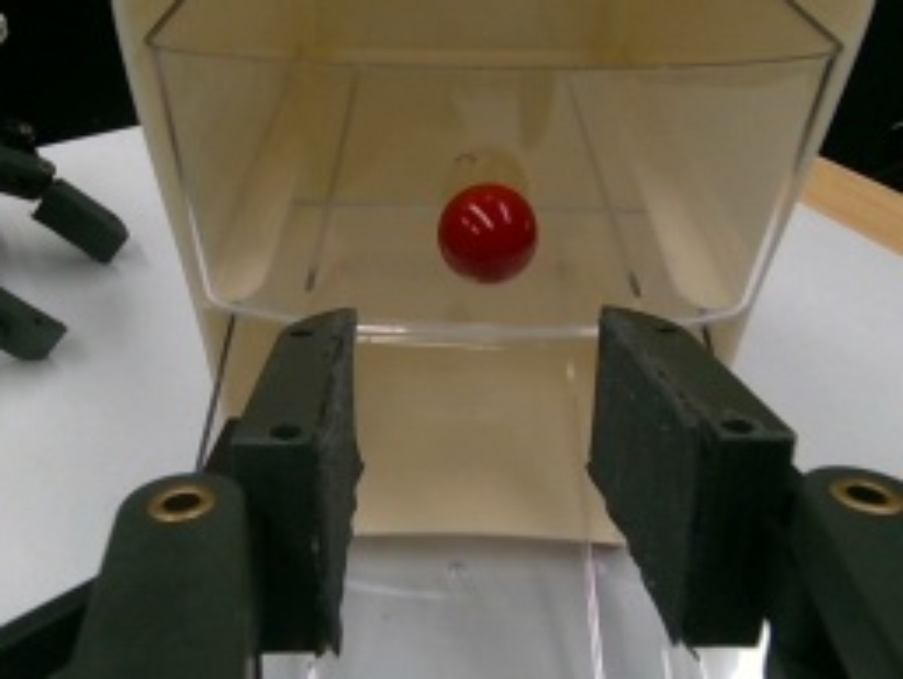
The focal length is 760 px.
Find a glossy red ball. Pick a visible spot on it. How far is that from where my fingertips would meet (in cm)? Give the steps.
Where the fingertips would meet: at (471, 373), depth ≈ 11.2 cm
Glossy red ball: at (488, 222), depth ≈ 13.1 cm
Ahead = object depth − fingertip depth = 13.1 − 11.2 = 1.9 cm
Right of the fingertips ≈ 0.4 cm
Down from the fingertips ≈ -2.5 cm
Straight-line distance = √(ahead² + right² + down²) = √(1.9² + 0.4² + (-2.5)²) = 3.2 cm
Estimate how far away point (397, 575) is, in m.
0.24
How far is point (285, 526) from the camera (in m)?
0.07
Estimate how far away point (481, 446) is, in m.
0.25
